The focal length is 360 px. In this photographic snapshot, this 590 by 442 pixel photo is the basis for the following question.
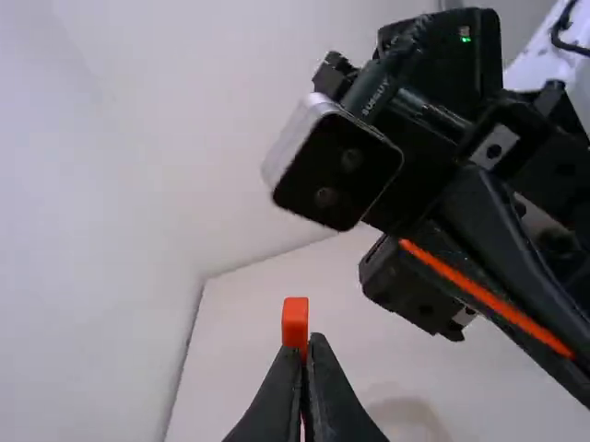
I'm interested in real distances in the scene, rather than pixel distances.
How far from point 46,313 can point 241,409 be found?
0.319m

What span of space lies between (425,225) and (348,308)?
0.597 m

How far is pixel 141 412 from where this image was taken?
0.564 meters

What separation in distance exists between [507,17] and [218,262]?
924 mm

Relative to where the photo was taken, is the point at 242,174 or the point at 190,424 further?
the point at 242,174

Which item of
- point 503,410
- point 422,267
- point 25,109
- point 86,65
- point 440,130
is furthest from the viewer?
point 86,65

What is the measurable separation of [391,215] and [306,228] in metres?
0.826

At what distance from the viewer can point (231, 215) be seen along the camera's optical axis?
3.125 ft

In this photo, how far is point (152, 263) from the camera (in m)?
0.777

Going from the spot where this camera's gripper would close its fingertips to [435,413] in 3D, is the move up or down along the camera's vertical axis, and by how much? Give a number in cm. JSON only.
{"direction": "down", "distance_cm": 21.3}

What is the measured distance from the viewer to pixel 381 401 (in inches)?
19.92

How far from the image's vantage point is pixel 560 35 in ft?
0.847

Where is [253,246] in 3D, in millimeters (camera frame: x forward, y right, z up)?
(998, -138, -60)

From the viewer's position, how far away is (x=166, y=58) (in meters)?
0.781

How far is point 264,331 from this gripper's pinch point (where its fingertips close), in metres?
0.671

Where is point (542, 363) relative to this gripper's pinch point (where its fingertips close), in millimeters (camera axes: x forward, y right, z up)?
(-6, 59, 0)

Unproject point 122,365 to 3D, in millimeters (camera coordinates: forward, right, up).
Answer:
(561, -284, -221)

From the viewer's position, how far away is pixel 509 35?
81.2 cm

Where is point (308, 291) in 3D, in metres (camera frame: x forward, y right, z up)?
(0.809, 0.012, -0.150)

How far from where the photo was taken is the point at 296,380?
7.0 cm

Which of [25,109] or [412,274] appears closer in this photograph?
[412,274]

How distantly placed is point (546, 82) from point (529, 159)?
14.6 cm

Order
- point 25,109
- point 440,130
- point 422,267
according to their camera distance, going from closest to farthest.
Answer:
point 422,267
point 440,130
point 25,109

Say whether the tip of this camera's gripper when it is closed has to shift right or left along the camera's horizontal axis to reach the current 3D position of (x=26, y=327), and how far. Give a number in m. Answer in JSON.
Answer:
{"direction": "left", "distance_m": 0.330}

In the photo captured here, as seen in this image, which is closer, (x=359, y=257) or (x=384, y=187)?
(x=384, y=187)

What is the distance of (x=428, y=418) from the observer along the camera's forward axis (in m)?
0.463

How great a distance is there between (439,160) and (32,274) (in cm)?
51.9
